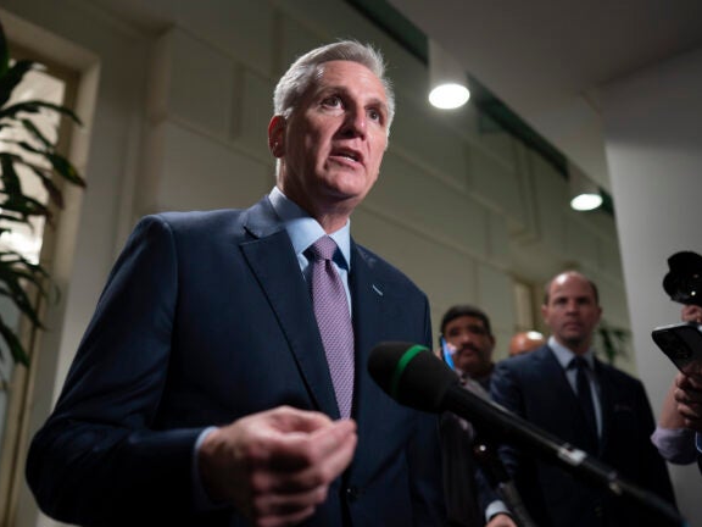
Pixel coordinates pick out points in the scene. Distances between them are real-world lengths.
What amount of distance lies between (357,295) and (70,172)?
1449 mm

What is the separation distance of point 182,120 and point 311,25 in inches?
48.0

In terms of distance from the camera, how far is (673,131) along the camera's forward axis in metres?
2.07

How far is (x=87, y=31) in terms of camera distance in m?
2.66

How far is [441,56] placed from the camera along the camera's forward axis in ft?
8.70

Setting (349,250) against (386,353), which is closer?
(386,353)

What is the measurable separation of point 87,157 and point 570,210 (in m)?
5.40

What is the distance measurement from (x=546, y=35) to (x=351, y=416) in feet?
6.57

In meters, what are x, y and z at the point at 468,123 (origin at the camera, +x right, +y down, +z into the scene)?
(1.02, -1.21, 4.88)

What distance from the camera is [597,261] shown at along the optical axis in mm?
6819

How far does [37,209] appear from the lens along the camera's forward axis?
1862mm

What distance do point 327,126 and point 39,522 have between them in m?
2.01

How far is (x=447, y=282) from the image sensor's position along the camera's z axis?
407 cm

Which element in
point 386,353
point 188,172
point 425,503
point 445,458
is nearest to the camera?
point 386,353

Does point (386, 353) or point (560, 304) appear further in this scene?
point (560, 304)

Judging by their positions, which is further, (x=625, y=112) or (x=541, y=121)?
(x=541, y=121)

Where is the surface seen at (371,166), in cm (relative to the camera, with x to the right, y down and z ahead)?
(4, -17, 98)

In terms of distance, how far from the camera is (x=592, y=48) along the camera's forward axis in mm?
2268

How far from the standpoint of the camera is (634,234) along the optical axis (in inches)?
85.8

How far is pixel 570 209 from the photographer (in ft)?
21.2

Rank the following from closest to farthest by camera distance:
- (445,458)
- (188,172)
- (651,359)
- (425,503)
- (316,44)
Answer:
(425,503)
(445,458)
(651,359)
(188,172)
(316,44)

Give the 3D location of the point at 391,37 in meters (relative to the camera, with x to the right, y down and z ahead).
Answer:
(0.30, -1.66, 4.17)

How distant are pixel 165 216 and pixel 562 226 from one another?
5.95 meters
